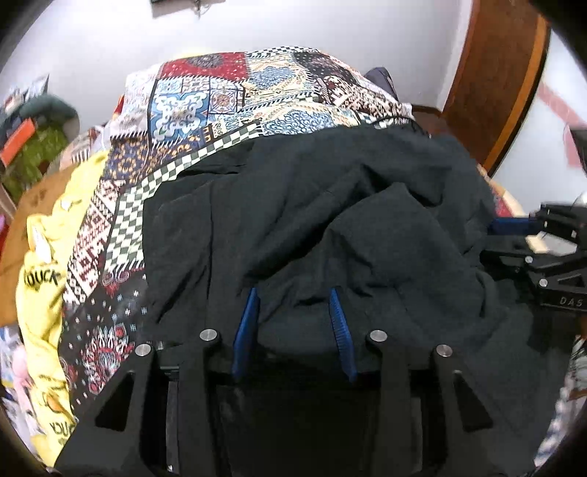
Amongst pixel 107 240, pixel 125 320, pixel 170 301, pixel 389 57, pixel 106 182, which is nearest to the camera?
pixel 170 301

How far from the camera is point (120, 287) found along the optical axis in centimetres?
18.0

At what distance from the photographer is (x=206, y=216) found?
0.179m

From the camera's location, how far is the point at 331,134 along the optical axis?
19.1cm

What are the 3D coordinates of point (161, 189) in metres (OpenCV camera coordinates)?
(-0.159, -0.057, 0.234)

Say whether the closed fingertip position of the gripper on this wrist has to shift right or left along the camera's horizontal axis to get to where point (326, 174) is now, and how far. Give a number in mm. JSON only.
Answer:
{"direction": "right", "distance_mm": 25}

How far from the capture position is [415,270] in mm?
123

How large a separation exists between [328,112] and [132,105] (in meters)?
0.416

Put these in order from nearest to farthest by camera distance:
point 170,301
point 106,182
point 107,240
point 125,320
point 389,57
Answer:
point 170,301, point 125,320, point 107,240, point 106,182, point 389,57

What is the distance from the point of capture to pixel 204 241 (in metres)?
0.166

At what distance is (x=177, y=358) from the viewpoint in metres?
0.060

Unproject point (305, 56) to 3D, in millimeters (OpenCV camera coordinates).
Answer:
(36, -549, 526)

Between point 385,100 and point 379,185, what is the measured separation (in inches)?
17.77

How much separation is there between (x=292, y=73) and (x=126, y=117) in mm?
403

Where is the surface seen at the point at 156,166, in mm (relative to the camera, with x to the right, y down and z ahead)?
(-231, -117, 316)

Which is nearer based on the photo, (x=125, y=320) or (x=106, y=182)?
(x=125, y=320)

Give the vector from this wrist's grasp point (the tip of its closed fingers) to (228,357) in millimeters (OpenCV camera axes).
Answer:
(-21, 5, -66)

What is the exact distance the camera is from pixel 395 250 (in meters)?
0.124

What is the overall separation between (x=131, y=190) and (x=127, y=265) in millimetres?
181

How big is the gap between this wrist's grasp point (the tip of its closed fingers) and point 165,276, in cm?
10.1

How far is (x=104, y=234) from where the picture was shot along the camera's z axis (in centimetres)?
24.6

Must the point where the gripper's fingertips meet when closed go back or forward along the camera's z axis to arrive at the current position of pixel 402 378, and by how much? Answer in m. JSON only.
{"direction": "back", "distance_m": 0.080}

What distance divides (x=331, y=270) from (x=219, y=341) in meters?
0.082

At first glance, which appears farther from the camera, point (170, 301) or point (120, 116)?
point (120, 116)

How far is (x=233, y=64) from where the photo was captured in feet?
1.604

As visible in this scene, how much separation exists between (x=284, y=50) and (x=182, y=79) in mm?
367

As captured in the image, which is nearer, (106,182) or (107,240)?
(107,240)
